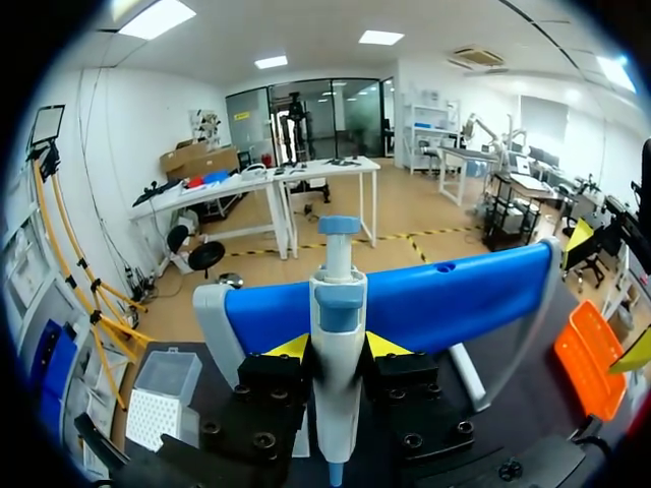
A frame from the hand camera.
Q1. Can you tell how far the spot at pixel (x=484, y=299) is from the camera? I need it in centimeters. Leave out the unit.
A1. 12.6

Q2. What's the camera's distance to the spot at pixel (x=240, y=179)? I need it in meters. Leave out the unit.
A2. 1.545

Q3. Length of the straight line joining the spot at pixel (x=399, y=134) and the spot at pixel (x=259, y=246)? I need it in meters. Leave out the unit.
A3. 3.861

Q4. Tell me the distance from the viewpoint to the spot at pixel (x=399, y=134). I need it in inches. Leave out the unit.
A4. 160.1

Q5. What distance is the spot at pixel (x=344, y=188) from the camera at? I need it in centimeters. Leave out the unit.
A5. 332.7

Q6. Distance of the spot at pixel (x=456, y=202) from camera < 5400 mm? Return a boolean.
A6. true

